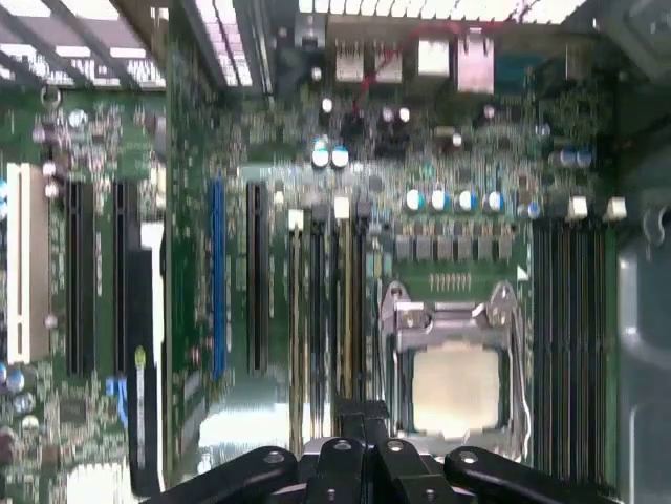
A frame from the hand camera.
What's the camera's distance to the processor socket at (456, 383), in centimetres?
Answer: 20.2 cm.
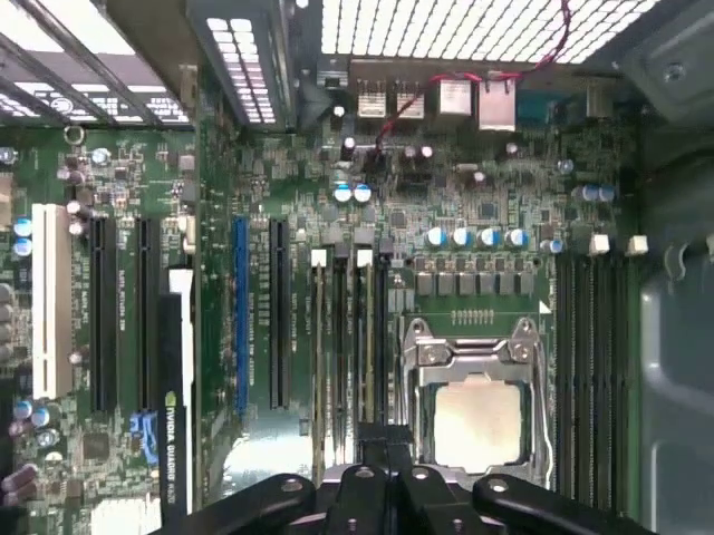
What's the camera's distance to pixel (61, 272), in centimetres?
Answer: 19.7 cm.
